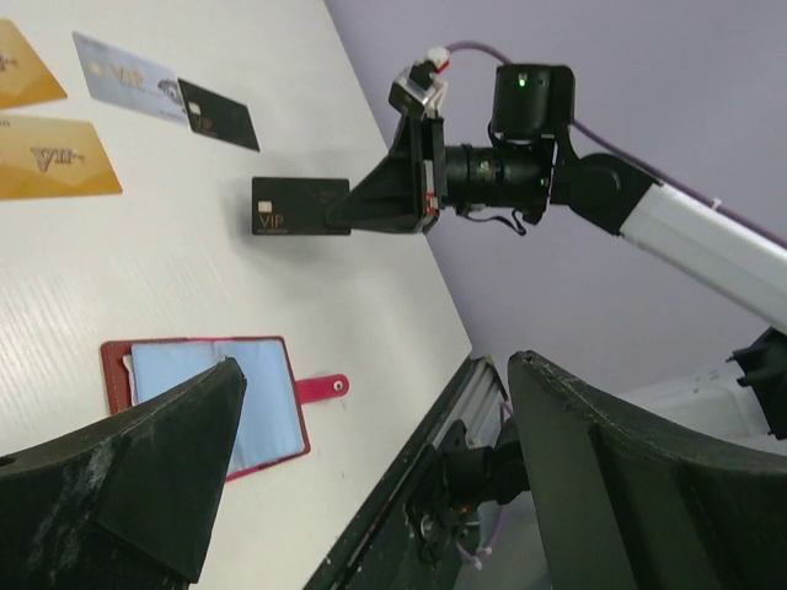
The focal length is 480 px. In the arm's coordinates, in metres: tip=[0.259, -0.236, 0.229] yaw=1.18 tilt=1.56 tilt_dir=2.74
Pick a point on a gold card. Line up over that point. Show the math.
Gold card: at (51, 156)
Going straight down, the gripper lands at: (41, 486)
Gap right in the image ≈ -0.080 m (measured parallel to the ground, though from here the point appears right of the landing spot)
Gap up in the image ≈ 0.183 m
Image right, in the arm's axes = (cos(yaw), sin(yaw)) = (cos(1.18), sin(1.18)) = (0.381, 0.925)
Image up, in the arm's axes = (-sin(yaw), cos(yaw)) = (-0.925, 0.381)
Move = gap right × image right + gap up × image up = -0.080 × (0.381, 0.925) + 0.183 × (-0.925, 0.381) = (-0.200, -0.004) m
New position = tip + move = (0.259, -0.236) + (-0.200, -0.004) = (0.059, -0.240) m
Distance to move = √((-0.200)² + (-0.004)²) = 0.200 m
Lined up before moving (within 0.02 m)? 0.200 ≥ 0.02, so no
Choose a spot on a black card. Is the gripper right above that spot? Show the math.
Black card: at (288, 205)
Going straight down, the gripper lands at: (41, 486)
Gap right in the image ≈ 0.073 m
Gap up in the image ≈ 0.254 m
Image right, in the arm's axes = (cos(yaw), sin(yaw)) = (cos(1.18), sin(1.18)) = (0.381, 0.925)
Image up, in the arm's axes = (-sin(yaw), cos(yaw)) = (-0.925, 0.381)
Move = gap right × image right + gap up × image up = 0.073 × (0.381, 0.925) + 0.254 × (-0.925, 0.381) = (-0.207, 0.164) m
New position = tip + move = (0.259, -0.236) + (-0.207, 0.164) = (0.052, -0.072) m
Distance to move = √((-0.207)² + 0.164²) = 0.264 m
Lined up (within 0.02 m)? 0.264 ≥ 0.02, so no
